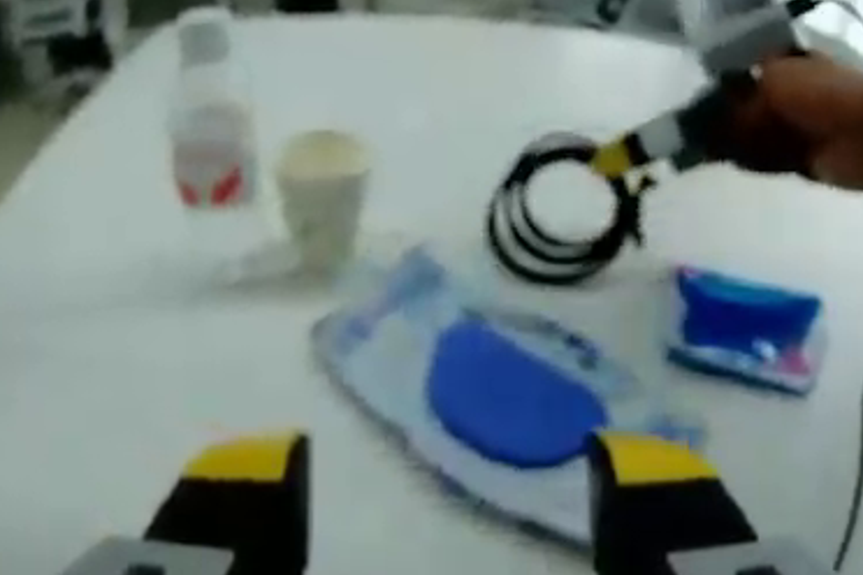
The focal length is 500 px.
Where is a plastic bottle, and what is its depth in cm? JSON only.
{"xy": [212, 130], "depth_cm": 25.0}
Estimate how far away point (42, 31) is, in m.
1.856
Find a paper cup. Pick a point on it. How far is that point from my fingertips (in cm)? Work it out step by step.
Where the fingertips would meet: at (434, 425), depth ≈ 12.4 cm
Paper cup: at (321, 195), depth ≈ 29.2 cm
Ahead = object depth - fingertip depth = 29.2 - 12.4 = 16.8 cm
Right of the fingertips ≈ -7.2 cm
Down from the fingertips ≈ -7.4 cm
Straight-line distance = √(ahead² + right² + down²) = √(16.8² + (-7.2)² + (-7.4)²) = 19.7 cm
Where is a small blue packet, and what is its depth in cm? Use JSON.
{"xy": [745, 328], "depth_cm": 30.5}
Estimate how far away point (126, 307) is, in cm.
27.9
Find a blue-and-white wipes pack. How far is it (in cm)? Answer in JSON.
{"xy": [483, 392], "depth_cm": 25.5}
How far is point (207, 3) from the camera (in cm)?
145.1
